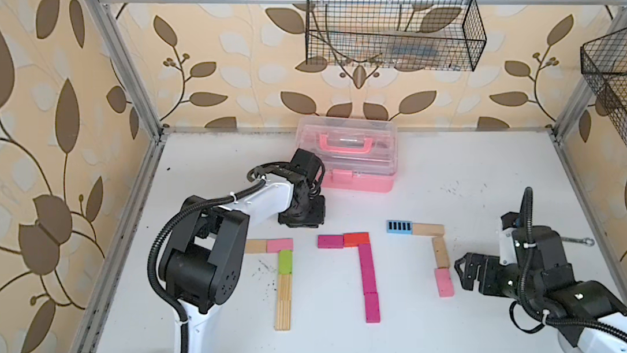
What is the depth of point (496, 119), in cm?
124.1
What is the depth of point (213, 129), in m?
1.258
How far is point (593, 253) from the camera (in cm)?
98.8
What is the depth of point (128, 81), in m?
1.117
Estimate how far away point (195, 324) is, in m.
0.580
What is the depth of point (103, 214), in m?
1.005
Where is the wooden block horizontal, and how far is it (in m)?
(436, 229), 1.015 m
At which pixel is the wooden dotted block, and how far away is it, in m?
(442, 251), 0.981 m
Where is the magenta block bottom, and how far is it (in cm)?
(373, 311), 89.0 cm
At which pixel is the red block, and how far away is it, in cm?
(350, 239), 99.1 cm
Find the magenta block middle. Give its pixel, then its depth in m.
(366, 260), 0.971 m
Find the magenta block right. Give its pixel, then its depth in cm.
(368, 281), 92.9 cm
